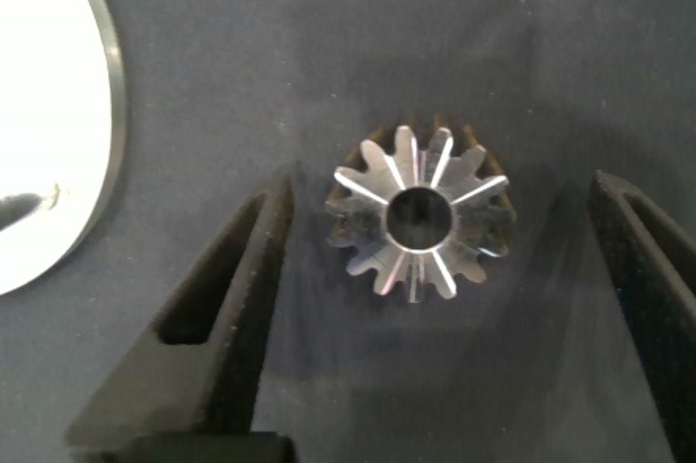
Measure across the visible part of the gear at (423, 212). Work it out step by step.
Physical size ≈ 3.7 cm
Edges: (339, 220), (507, 205)
Apparent size = sqrt((507 - 339)^2 + (220 - 205)^2) = 169 px
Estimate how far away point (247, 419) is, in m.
0.09
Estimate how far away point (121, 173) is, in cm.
14.1
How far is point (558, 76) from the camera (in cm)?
12.6
